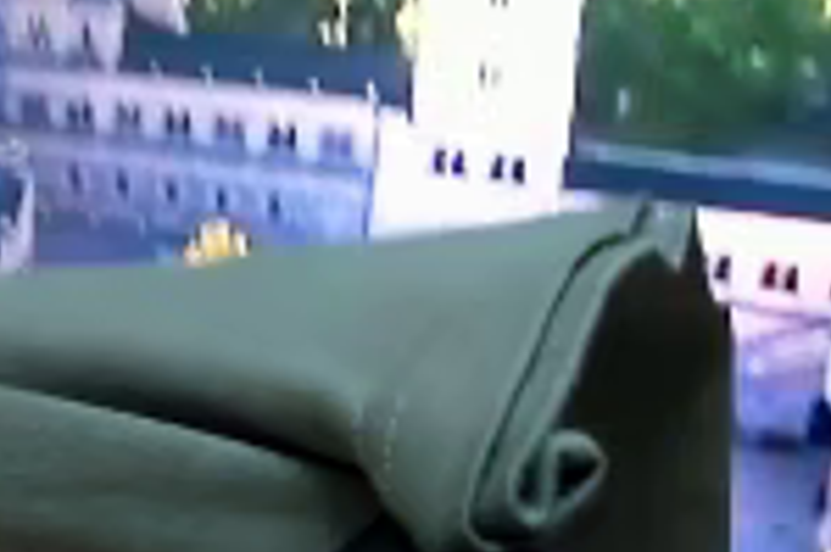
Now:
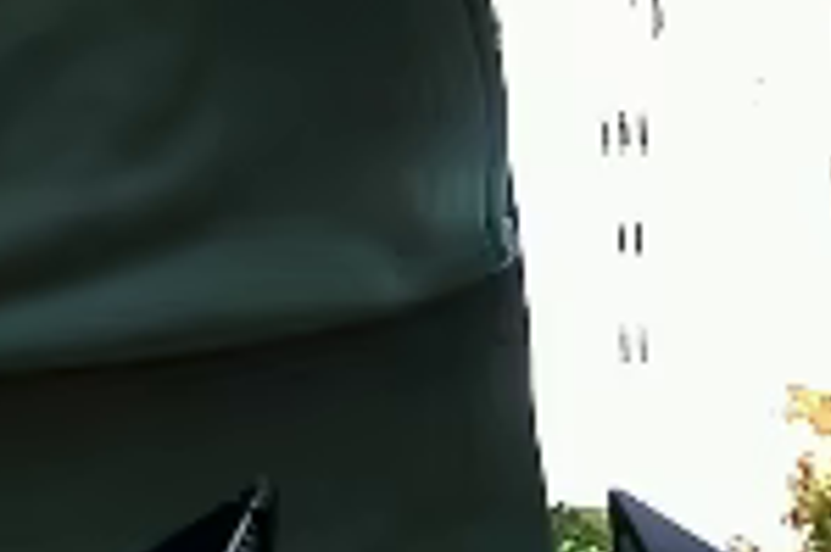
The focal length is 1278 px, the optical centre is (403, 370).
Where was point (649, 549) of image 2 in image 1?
on the gripper
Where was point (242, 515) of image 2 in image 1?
on the gripper
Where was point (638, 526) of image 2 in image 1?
on the gripper
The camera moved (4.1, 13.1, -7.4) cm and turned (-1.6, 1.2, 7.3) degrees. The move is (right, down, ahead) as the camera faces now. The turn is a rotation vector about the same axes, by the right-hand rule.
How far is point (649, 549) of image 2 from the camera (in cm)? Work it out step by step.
Same point in image 1: it moves with the camera, so can't triangulate
Depth by eye ~ 14.4 cm
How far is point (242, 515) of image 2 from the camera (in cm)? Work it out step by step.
Same point in image 1: it moves with the camera, so can't triangulate
Depth by eye ~ 15.3 cm
